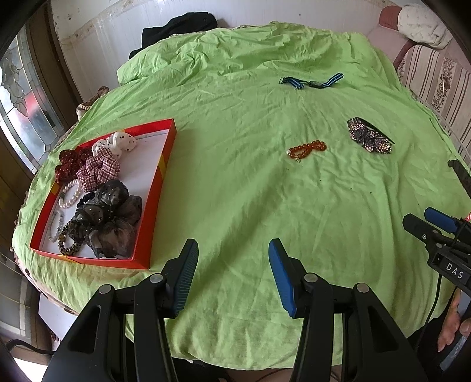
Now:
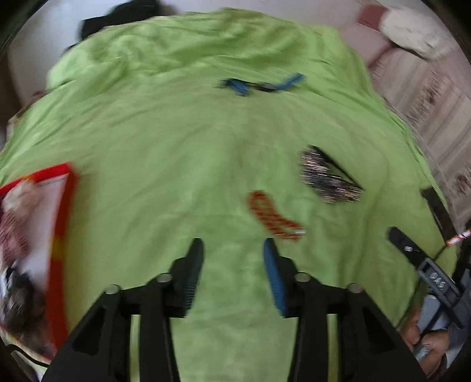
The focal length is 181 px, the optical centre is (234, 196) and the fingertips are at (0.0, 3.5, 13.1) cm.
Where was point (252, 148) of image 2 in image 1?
[313, 118]
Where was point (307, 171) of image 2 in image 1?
[353, 130]
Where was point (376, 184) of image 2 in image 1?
[405, 144]
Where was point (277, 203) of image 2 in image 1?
[335, 148]
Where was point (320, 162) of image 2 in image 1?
[360, 123]
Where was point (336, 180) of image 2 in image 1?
[374, 134]
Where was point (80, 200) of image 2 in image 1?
[183, 142]
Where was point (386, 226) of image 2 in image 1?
[417, 175]
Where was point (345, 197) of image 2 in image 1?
[381, 148]
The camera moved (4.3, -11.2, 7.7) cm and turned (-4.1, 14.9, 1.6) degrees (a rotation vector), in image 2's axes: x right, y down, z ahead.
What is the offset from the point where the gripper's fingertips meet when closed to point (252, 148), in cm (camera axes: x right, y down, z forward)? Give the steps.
In image 1: (313, 118)
Lens distortion: too large to triangulate
Depth ≈ 25.0 cm
Right of the camera ≈ 2.5 cm
Down from the camera ≈ -6.8 cm
From the fingertips = (right, down, depth) - fingertips = (2.5, -6.8, 25.0) - (0.0, 3.5, 13.1) = (2.5, -10.3, 11.9) cm
Is that point where the fingertips would close? no
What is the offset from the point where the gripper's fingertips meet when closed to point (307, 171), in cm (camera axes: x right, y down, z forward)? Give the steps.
In image 1: (353, 130)
Lens distortion: too large to triangulate
Depth ≈ 22.5 cm
Right of the camera ≈ 9.7 cm
Down from the camera ≈ -3.3 cm
From the fingertips = (right, down, depth) - fingertips = (9.7, -3.3, 22.5) - (0.0, 3.5, 13.1) = (9.7, -6.8, 9.4) cm
Is that point where the fingertips would close? no
